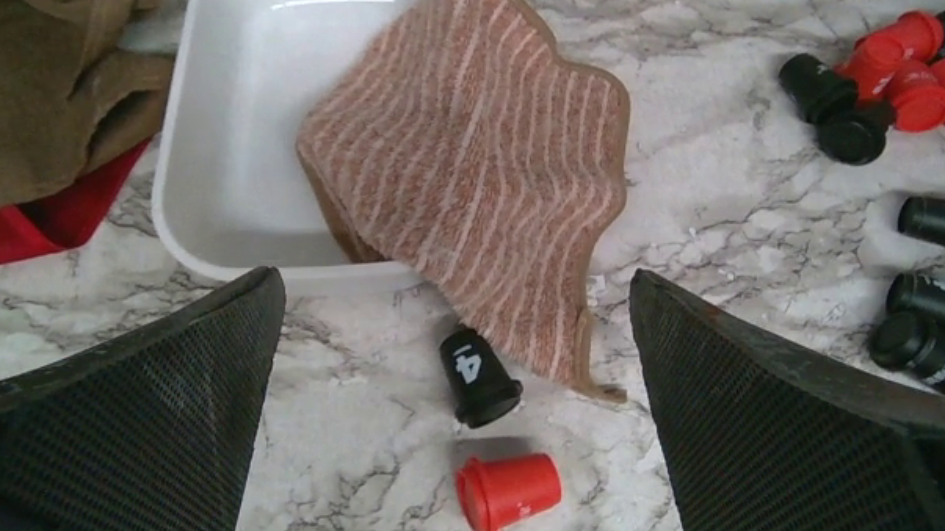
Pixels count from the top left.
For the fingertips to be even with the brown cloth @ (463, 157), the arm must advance 13.2 cm.
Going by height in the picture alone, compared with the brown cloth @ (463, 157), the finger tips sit lower.
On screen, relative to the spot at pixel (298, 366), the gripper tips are higher.
